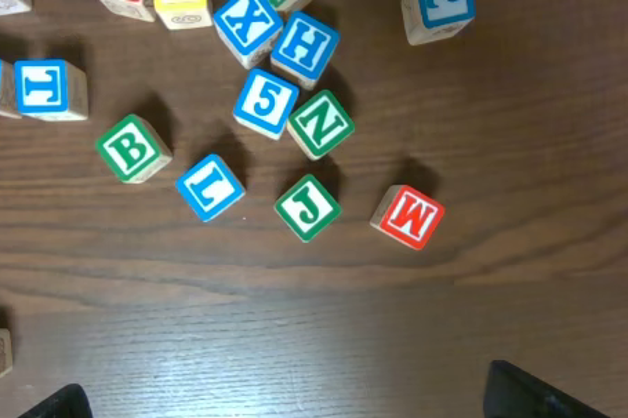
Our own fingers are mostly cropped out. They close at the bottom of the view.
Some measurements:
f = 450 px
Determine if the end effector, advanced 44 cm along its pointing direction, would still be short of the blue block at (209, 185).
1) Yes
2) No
2) No
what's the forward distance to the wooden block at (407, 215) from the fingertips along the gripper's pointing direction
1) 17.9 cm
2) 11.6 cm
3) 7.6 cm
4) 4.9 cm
1) 17.9 cm
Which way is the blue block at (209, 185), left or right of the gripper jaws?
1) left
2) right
1) left
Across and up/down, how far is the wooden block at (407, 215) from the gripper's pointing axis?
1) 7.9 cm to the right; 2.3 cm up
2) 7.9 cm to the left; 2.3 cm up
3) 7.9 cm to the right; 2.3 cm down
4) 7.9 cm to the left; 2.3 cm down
3) 7.9 cm to the right; 2.3 cm down
